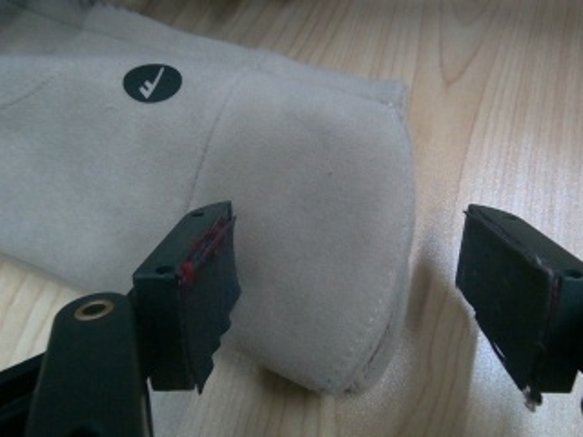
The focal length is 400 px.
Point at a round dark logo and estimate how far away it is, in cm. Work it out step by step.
Position in the image: (153, 79)
Endpoints: (124, 83), (181, 83)
Size in the image = 181 − 124 = 57 px
Physical size ≈ 1.7 cm
Distance from the camera = focal length × physical size / size in the image = 400 × 1.7 / 57 = 11.9 cm
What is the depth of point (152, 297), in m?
0.06
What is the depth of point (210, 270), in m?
0.07
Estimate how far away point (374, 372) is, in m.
0.10
